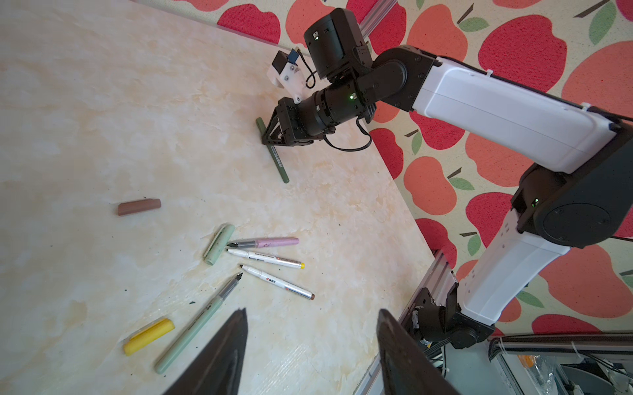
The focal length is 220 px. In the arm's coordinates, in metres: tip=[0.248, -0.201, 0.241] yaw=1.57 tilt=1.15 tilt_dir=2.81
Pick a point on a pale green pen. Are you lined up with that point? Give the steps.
Pale green pen: pixel (198, 325)
Where the gripper would land, going straight down: (191, 338)
Gap right in the picture ≈ 0.003 m
Gap up in the picture ≈ 0.012 m
Picture right, in the arm's axes = (cos(yaw), sin(yaw)) = (cos(1.57), sin(1.57)) = (0.001, 1.000)
Picture up, in the arm's axes = (-sin(yaw), cos(yaw)) = (-1.000, 0.001)
Move = gap right * picture right + gap up * picture up = 0.003 * (0.001, 1.000) + 0.012 * (-1.000, 0.001) = (-0.012, 0.003) m
New position = tip + move = (0.248, -0.201) + (-0.012, 0.003) = (0.236, -0.198) m
Length of the move = sqrt((-0.012)^2 + 0.003^2) = 0.012 m
Lined up (within 0.02 m)? 0.012 < 0.02, so yes
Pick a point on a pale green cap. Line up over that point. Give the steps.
Pale green cap: pixel (219, 244)
Where the gripper would land, going straight down: (191, 338)
Gap right in the picture ≈ 0.006 m
Gap up in the picture ≈ 0.100 m
Picture right, in the arm's axes = (cos(yaw), sin(yaw)) = (cos(1.57), sin(1.57)) = (0.001, 1.000)
Picture up, in the arm's axes = (-sin(yaw), cos(yaw)) = (-1.000, 0.001)
Move = gap right * picture right + gap up * picture up = 0.006 * (0.001, 1.000) + 0.100 * (-1.000, 0.001) = (-0.100, 0.006) m
New position = tip + move = (0.248, -0.201) + (-0.100, 0.006) = (0.148, -0.195) m
Length of the move = sqrt((-0.100)^2 + 0.006^2) = 0.100 m
Lined up already (within 0.02 m)? 0.100 >= 0.02, so no
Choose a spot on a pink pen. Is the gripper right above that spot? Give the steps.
Pink pen: pixel (271, 243)
Where the gripper would land, going straight down: (191, 338)
Gap right in the picture ≈ 0.084 m
Gap up in the picture ≈ 0.121 m
Picture right, in the arm's axes = (cos(yaw), sin(yaw)) = (cos(1.57), sin(1.57)) = (0.001, 1.000)
Picture up, in the arm's axes = (-sin(yaw), cos(yaw)) = (-1.000, 0.001)
Move = gap right * picture right + gap up * picture up = 0.084 * (0.001, 1.000) + 0.121 * (-1.000, 0.001) = (-0.121, 0.084) m
New position = tip + move = (0.248, -0.201) + (-0.121, 0.084) = (0.127, -0.117) m
Length of the move = sqrt((-0.121)^2 + 0.084^2) = 0.147 m
Lined up (within 0.02 m)? 0.147 >= 0.02, so no
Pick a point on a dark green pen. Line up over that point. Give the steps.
Dark green pen: pixel (279, 164)
Where the gripper would land, going straight down: (191, 338)
Gap right in the picture ≈ 0.083 m
Gap up in the picture ≈ 0.267 m
Picture right, in the arm's axes = (cos(yaw), sin(yaw)) = (cos(1.57), sin(1.57)) = (0.001, 1.000)
Picture up, in the arm's axes = (-sin(yaw), cos(yaw)) = (-1.000, 0.001)
Move = gap right * picture right + gap up * picture up = 0.083 * (0.001, 1.000) + 0.267 * (-1.000, 0.001) = (-0.267, 0.083) m
New position = tip + move = (0.248, -0.201) + (-0.267, 0.083) = (-0.019, -0.118) m
Length of the move = sqrt((-0.267)^2 + 0.083^2) = 0.280 m
Lined up already (within 0.02 m)? 0.280 >= 0.02, so no
